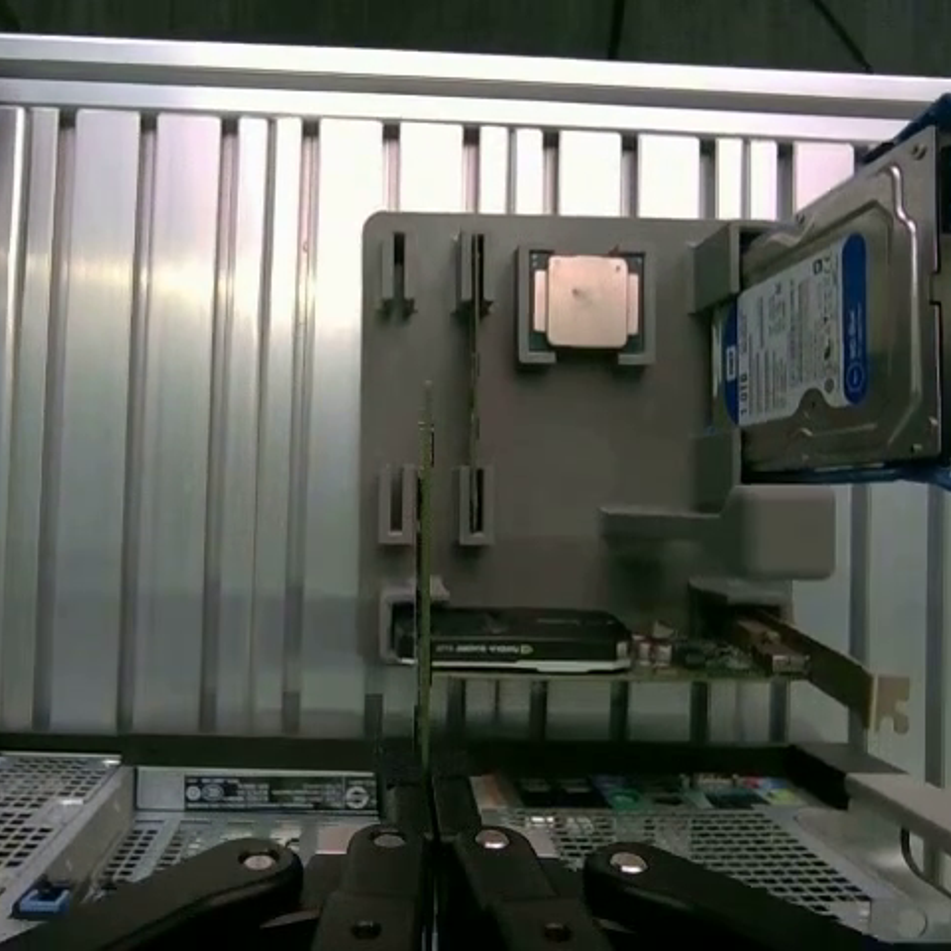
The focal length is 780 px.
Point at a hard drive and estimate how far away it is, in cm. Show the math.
Location: (846, 365)
Opposite edges: (835, 189), (860, 466)
Apparent size = √((860 - 835)² + (466 - 189)²) = 278 px
True size ≈ 10.1 cm
Distance from the camera = focal length × true size / apparent size = 780 × 10.1 / 278 = 28.3 cm
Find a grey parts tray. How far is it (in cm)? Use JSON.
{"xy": [587, 490], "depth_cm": 37.5}
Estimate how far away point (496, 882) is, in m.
0.10
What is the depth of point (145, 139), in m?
0.38
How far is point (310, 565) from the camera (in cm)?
37.4
